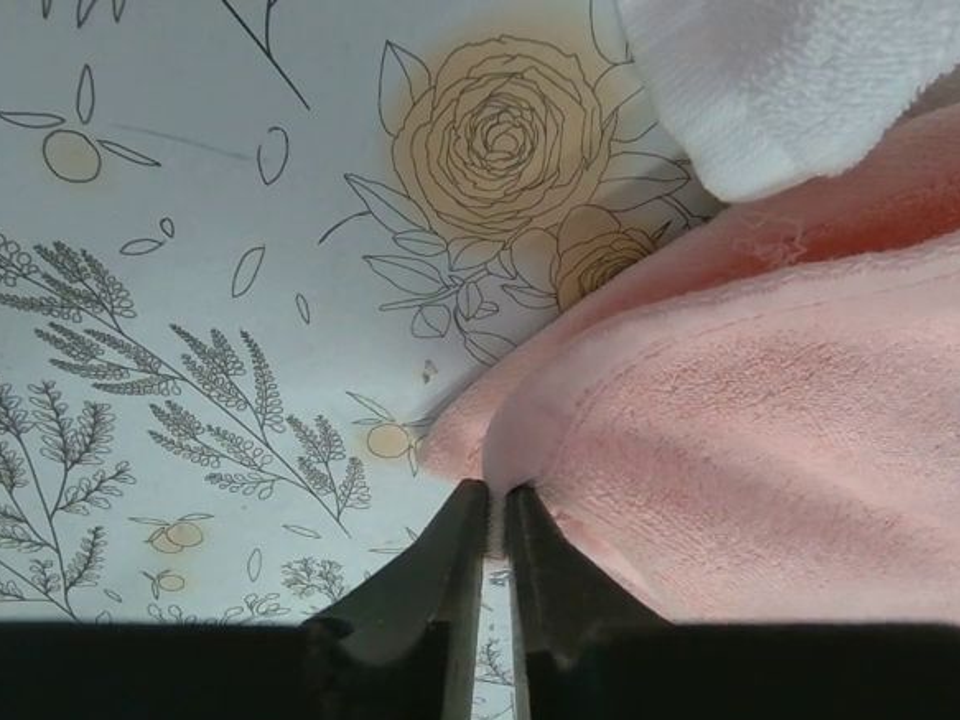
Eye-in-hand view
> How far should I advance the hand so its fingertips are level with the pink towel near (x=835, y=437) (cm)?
Around 3 cm
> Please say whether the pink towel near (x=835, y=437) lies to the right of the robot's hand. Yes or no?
Yes
